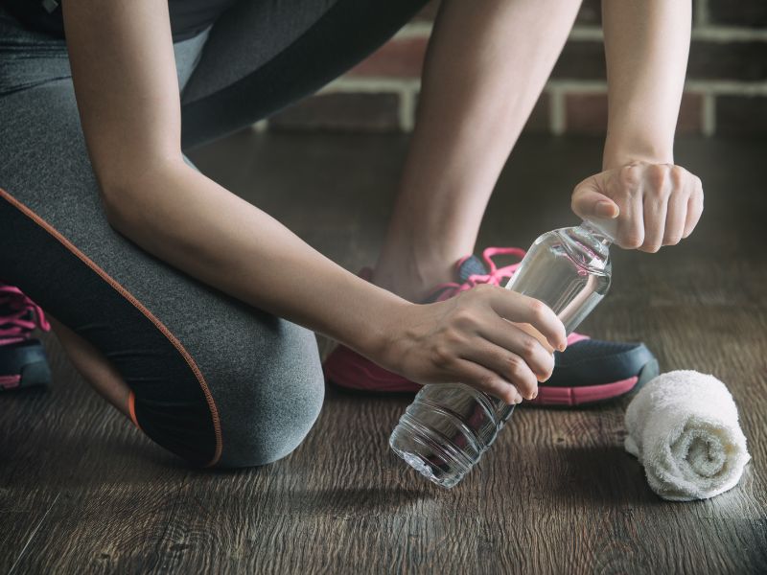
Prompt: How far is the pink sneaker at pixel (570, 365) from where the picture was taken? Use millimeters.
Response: 1108 millimeters

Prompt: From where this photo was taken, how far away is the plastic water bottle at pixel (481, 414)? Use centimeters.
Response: 100.1 centimeters

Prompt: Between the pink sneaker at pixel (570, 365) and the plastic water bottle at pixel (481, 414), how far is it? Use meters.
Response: 0.134 meters

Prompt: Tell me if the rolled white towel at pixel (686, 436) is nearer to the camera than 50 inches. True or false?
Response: true

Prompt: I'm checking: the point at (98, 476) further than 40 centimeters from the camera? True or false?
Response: true

